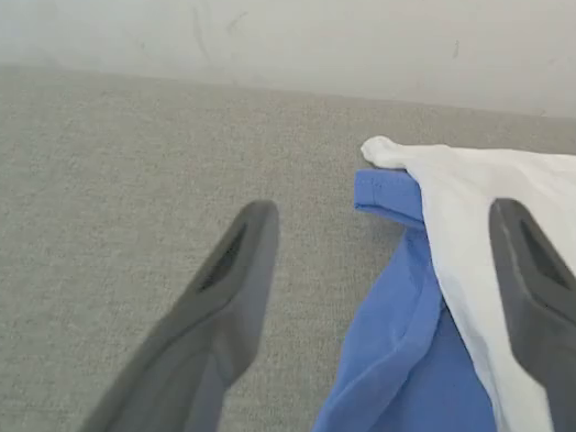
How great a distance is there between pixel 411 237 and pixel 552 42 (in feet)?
1.183

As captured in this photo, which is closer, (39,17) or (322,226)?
(322,226)

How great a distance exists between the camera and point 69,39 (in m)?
0.594

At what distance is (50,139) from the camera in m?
0.379

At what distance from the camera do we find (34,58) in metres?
0.619

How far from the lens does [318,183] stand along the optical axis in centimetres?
33.1

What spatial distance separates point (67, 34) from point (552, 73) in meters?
0.519

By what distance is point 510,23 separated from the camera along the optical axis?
0.510 meters

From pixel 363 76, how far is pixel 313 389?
1.348ft

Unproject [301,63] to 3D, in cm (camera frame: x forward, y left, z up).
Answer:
(57.9, -1.3, 16.5)

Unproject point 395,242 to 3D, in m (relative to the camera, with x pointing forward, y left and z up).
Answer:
(0.297, -0.058, -0.015)

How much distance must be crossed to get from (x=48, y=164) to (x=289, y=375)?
20.7cm

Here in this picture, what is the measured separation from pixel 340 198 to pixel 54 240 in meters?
0.151

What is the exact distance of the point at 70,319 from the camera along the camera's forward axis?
278mm

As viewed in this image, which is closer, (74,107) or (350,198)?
(350,198)

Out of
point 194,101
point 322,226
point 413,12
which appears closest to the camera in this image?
point 322,226

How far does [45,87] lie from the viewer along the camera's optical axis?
0.428 meters

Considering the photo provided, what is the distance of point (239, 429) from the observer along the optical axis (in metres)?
0.235

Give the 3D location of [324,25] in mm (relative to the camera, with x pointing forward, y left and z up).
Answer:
(543, -35, 195)

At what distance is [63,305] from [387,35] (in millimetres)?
399

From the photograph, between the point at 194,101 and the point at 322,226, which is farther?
the point at 194,101

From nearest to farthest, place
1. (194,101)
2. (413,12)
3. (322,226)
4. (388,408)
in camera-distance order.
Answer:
1. (388,408)
2. (322,226)
3. (194,101)
4. (413,12)

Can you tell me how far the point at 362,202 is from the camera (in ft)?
1.007
